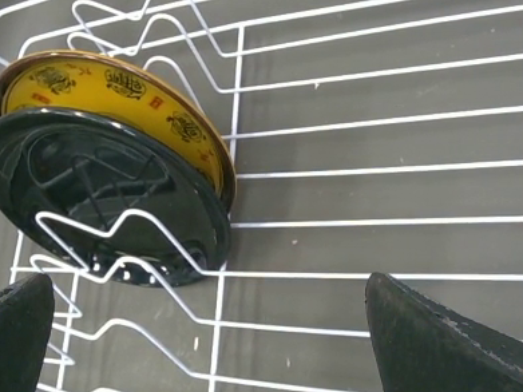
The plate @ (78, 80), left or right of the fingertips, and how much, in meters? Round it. left 0.07
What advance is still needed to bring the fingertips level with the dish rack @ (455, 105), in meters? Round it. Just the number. 0.16
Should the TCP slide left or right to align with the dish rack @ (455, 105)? right
